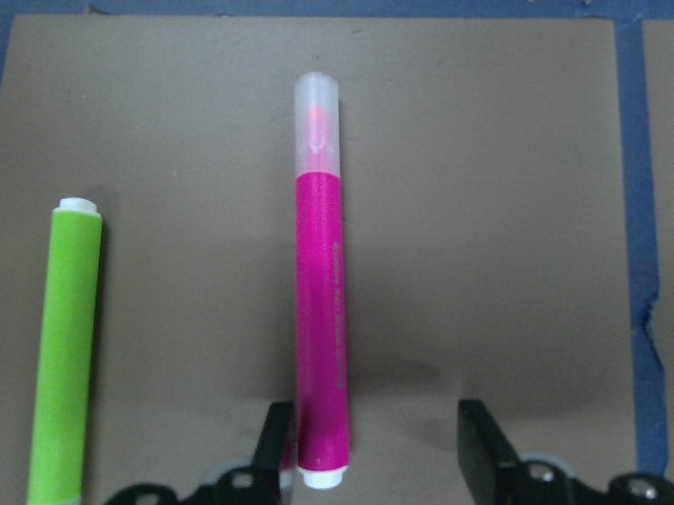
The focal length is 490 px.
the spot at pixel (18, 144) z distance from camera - 185 millimetres.
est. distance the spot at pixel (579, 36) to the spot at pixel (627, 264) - 85 millimetres.
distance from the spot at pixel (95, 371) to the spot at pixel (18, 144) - 92 millimetres.
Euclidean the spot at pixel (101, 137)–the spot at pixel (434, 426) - 158 millimetres.
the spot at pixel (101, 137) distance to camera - 184 millimetres.
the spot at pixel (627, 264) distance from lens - 163 millimetres.
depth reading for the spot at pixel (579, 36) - 178 millimetres.
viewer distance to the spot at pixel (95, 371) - 169 millimetres.
